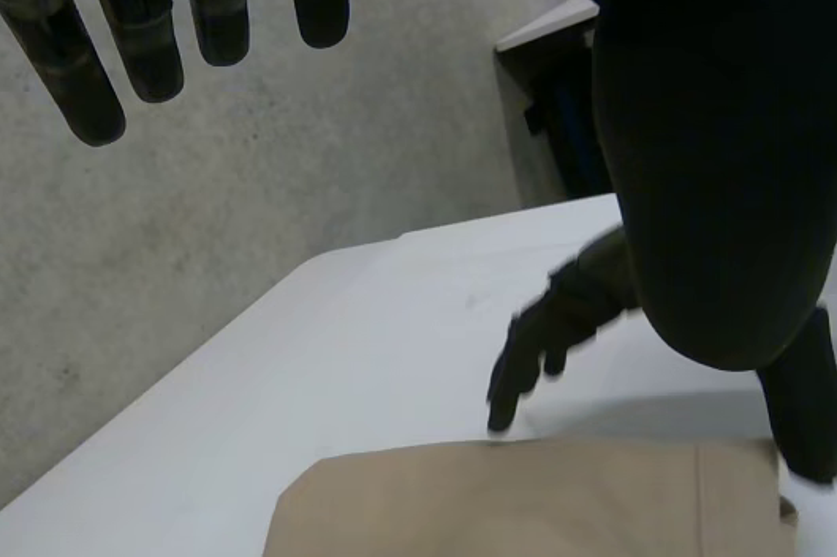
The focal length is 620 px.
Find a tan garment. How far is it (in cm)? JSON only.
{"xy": [543, 554], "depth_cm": 27.1}
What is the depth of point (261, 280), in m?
0.929
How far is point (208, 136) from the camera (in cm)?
88.1
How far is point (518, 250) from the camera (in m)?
0.666
